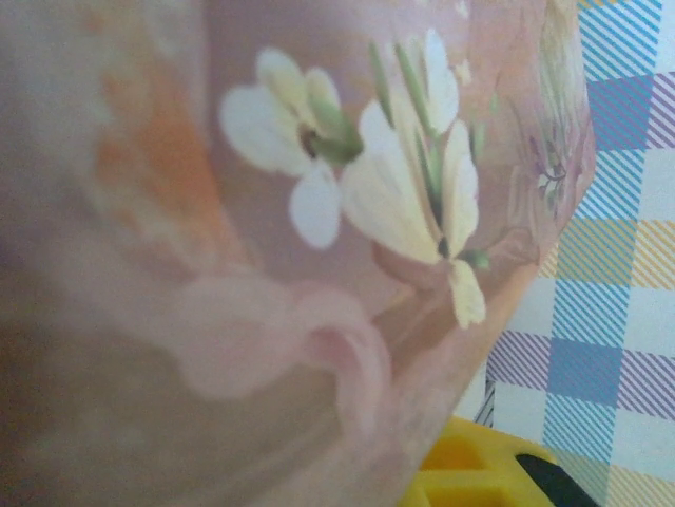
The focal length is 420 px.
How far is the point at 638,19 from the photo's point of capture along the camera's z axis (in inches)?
19.35

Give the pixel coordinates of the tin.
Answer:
[264,211]

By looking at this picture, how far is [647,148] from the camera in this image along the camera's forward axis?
506mm

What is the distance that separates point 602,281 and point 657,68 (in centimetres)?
26.7

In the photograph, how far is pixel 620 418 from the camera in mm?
568

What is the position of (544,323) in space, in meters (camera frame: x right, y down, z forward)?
(0.312, 0.101, 0.603)

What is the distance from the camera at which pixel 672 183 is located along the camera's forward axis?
1.633ft

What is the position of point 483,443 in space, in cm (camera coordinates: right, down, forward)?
(2.5, 3.0, 6.6)

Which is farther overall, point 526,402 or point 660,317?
point 526,402

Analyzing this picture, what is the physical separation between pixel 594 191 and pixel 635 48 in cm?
17.4

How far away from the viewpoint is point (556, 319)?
0.594 metres

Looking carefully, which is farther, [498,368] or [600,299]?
[498,368]

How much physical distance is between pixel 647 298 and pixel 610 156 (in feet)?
0.620

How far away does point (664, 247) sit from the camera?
1.678 feet

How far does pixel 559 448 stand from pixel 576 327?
19.3 cm

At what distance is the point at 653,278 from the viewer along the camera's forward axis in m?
0.523

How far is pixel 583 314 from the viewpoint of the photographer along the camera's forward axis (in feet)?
1.879

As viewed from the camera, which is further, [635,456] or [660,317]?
[635,456]
